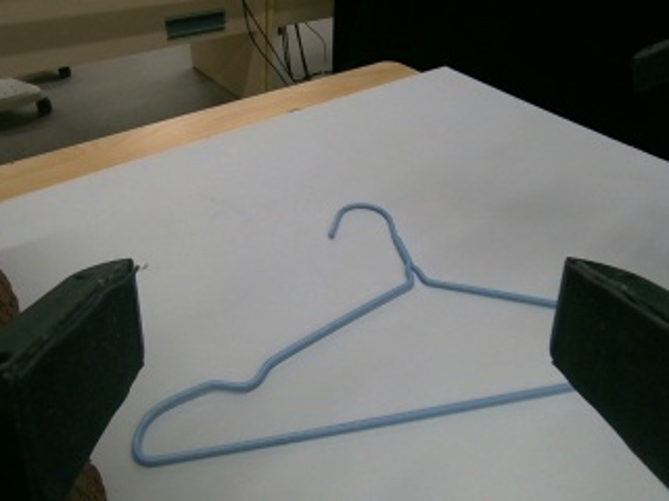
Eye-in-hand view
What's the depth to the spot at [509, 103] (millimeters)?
~603 millimeters
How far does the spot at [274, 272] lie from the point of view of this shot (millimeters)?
~337 millimeters
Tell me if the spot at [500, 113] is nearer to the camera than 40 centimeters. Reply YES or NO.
NO
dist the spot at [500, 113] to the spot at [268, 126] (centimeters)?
~29.0 centimeters
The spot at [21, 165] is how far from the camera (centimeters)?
~42.6 centimeters
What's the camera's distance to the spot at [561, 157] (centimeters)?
~50.9 centimeters
